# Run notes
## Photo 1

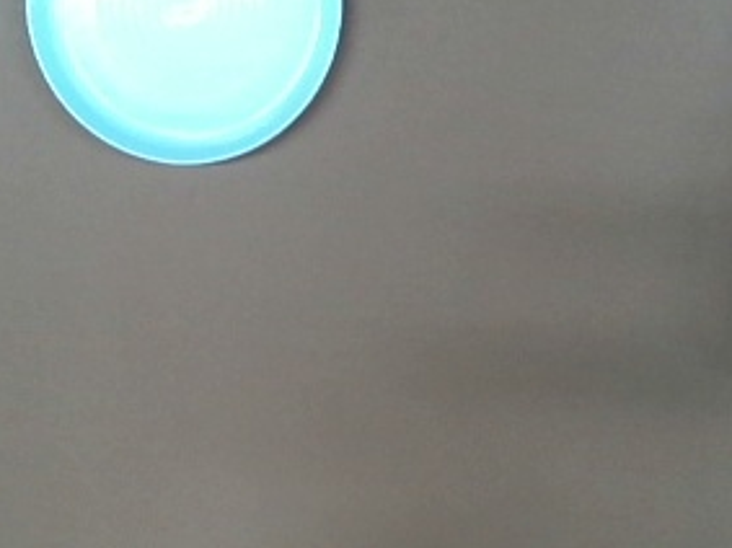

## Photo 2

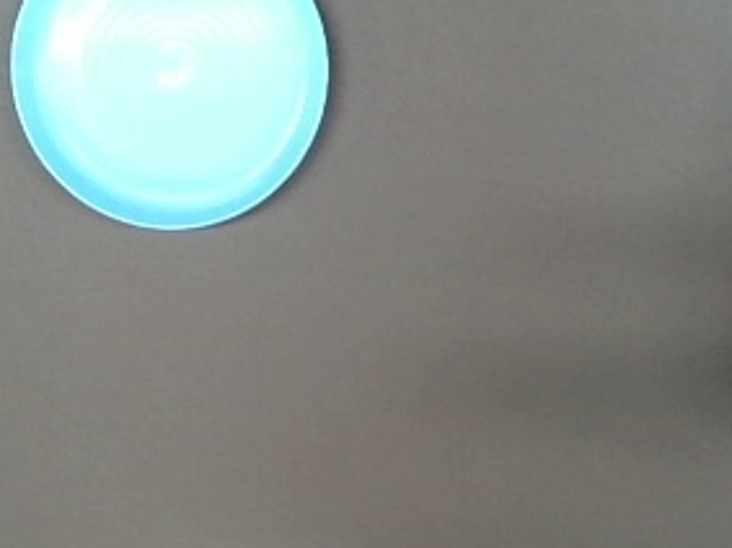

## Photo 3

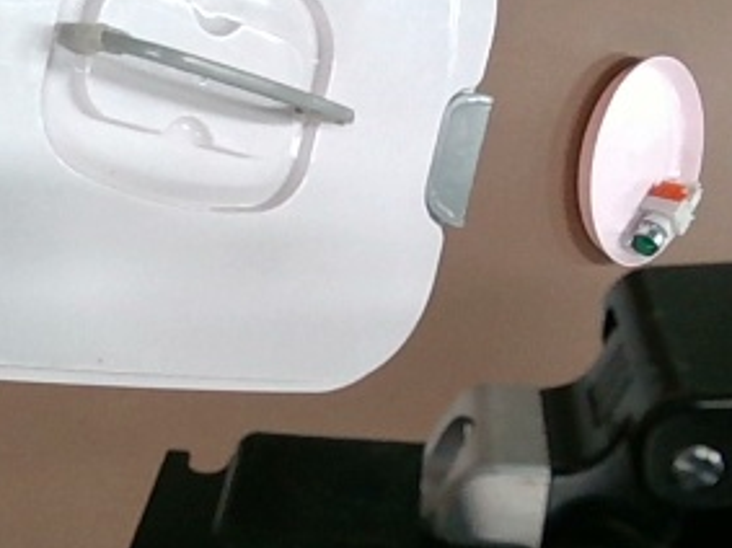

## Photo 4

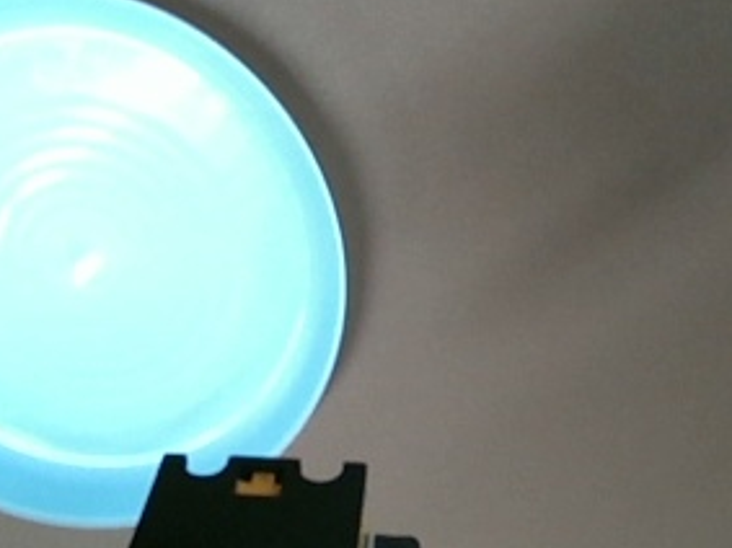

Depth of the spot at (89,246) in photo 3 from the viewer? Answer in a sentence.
I'd estimate 0.345 m.

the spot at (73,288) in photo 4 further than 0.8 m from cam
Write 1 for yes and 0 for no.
0

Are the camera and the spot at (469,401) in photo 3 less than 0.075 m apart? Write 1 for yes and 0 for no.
0

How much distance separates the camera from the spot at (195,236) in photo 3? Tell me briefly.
Roughly 0.376 m from the viewpoint.

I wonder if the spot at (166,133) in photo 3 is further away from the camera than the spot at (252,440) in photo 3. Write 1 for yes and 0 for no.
1

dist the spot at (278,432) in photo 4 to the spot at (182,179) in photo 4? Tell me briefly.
Somewhere around 0.091 m.

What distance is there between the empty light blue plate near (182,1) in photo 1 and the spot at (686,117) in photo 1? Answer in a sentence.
I'd say 0.309 m.

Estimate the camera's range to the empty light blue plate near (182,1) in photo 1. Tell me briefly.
Somewhere near 0.585 m.

